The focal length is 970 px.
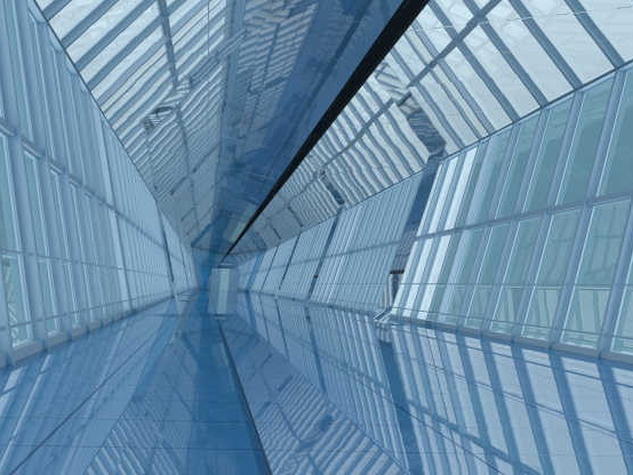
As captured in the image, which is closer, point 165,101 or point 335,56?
point 335,56

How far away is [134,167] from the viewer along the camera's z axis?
2370cm

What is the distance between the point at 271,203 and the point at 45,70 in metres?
22.5

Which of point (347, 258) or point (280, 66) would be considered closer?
point (280, 66)

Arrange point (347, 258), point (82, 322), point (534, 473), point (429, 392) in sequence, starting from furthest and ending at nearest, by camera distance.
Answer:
point (347, 258) → point (82, 322) → point (429, 392) → point (534, 473)

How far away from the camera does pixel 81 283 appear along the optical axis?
596 inches

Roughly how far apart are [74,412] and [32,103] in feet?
25.8

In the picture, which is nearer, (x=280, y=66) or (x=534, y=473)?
(x=534, y=473)

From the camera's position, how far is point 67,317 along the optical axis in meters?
13.2

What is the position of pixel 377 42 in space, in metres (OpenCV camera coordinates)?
(0.75, -2.38, 12.10)

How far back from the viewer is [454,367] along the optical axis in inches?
434

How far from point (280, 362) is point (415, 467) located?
6002mm

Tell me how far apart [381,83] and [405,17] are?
3.50 metres

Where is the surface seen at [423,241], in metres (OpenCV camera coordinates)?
(2.58, 0.07, 24.35)

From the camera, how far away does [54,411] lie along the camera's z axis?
6.21 metres

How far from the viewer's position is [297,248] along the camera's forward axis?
2456 inches

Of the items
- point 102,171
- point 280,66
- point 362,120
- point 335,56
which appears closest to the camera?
point 335,56

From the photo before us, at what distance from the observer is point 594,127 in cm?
3609

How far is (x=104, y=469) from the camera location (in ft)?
14.6

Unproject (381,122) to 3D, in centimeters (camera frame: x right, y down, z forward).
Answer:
(122, -215, 1885)

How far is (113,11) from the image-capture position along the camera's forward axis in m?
13.5

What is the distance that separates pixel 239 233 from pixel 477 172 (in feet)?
72.9

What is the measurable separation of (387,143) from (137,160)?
19.5ft
